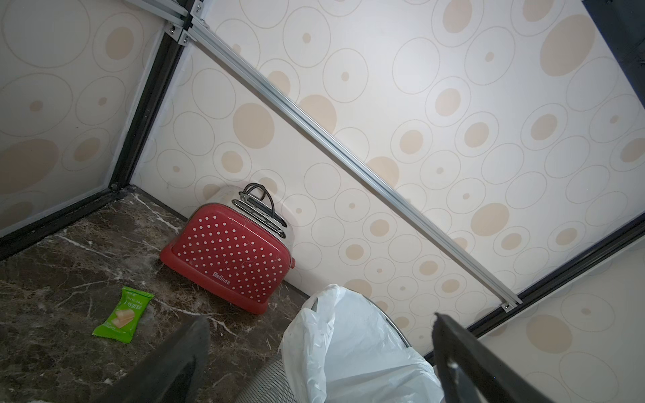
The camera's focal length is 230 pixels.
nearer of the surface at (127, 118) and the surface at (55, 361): the surface at (55, 361)
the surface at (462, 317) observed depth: 82.6 cm
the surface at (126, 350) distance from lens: 37.4 cm
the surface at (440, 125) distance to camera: 56.2 cm
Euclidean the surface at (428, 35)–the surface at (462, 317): 86.2 cm
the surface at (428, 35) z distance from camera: 48.6 cm
